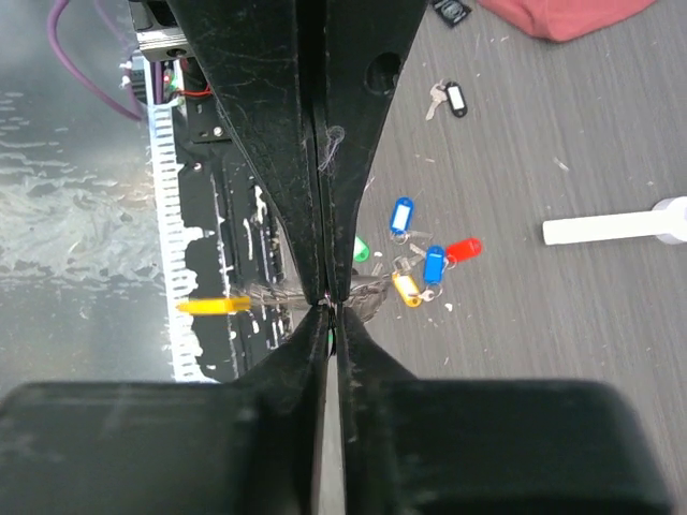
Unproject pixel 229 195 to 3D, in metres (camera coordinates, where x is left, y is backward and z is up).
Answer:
(0.130, -0.506, 0.080)

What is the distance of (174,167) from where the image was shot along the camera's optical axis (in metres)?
0.505

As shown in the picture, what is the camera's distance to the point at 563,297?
1.703ft

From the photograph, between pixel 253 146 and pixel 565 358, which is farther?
pixel 565 358

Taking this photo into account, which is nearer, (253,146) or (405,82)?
(253,146)

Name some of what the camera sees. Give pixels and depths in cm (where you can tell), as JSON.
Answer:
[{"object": "coil", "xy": [373, 296]}, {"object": "black-tagged key", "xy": [455, 99], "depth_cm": 53.9}]

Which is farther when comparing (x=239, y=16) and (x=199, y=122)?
(x=199, y=122)

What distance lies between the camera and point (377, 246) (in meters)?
0.511

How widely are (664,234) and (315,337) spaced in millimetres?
589

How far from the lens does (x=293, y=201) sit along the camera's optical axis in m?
0.108

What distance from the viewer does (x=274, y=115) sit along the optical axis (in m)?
0.089

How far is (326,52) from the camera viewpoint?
80 mm

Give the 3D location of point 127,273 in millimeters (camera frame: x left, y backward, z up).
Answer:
(244, -486, -12)

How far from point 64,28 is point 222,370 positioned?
46.5 cm

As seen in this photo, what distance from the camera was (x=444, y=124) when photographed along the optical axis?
53.7cm

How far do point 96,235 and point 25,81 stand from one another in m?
0.213

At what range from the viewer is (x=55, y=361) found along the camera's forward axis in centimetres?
46.8

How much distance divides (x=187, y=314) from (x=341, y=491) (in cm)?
44.8
